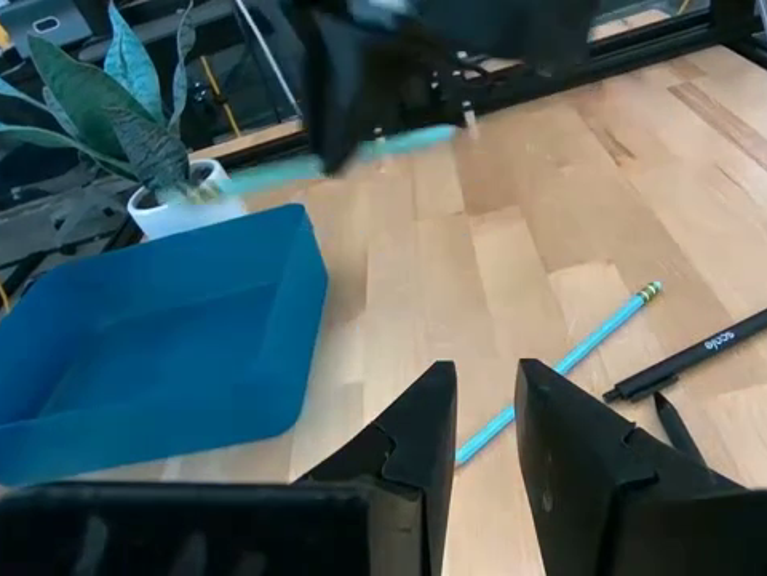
Suppose you drive the end effector forward by 8 cm. Would you still come up short of the black pen at (657,376)? Reply YES or NO.
YES.
Along the tool's pointing axis, how far past the tip is the blue pencil at (476,442)?
14.8 cm.
Quick sanity check: is the blue tray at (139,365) closer than 90 cm to the end effector tips? Reply YES or NO.
YES.
how far is the black pen at (657,376) off the gripper centerline, left or right?
10.9 cm right.
